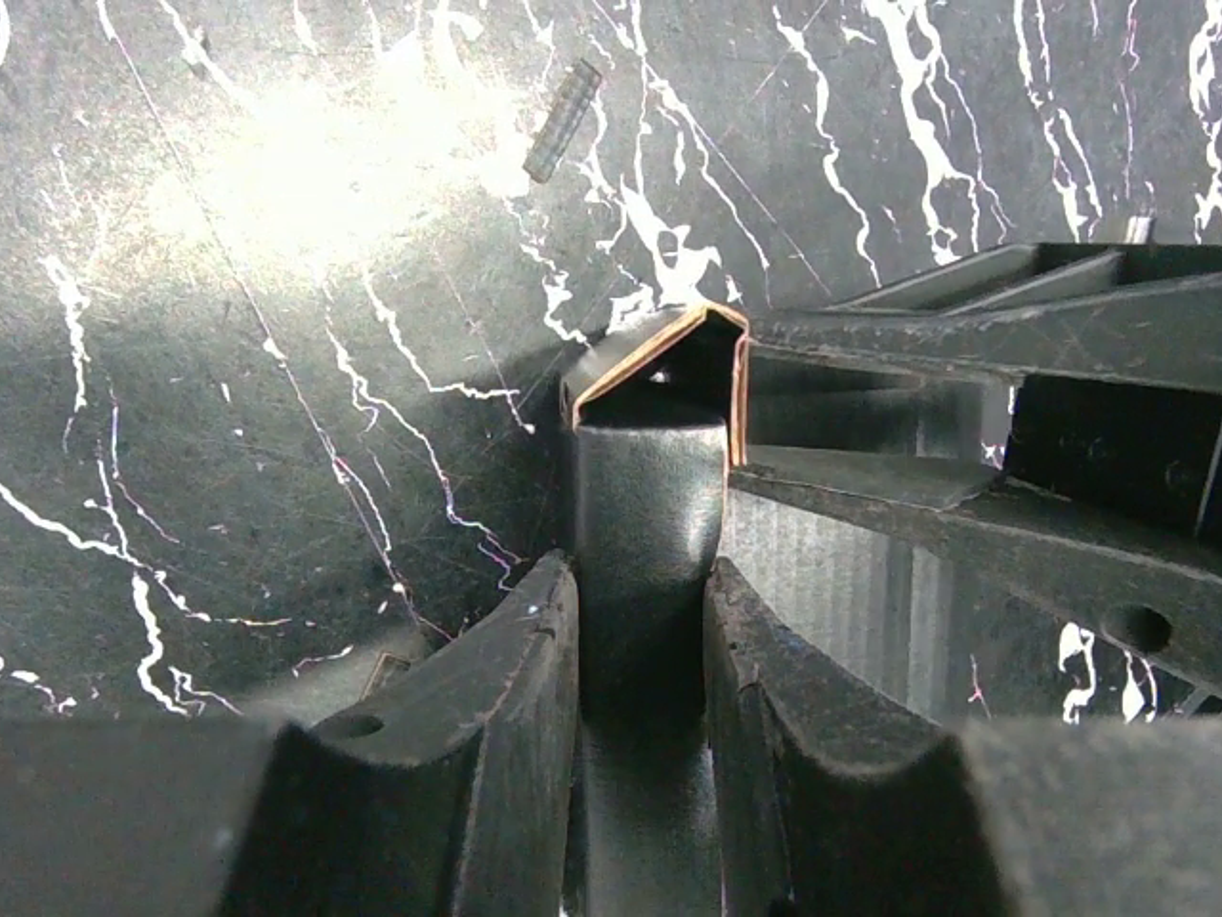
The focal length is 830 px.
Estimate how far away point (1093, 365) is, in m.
0.129
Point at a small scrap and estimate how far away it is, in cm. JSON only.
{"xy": [581, 85], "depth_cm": 19.1}
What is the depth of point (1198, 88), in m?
0.314
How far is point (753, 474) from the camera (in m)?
0.156
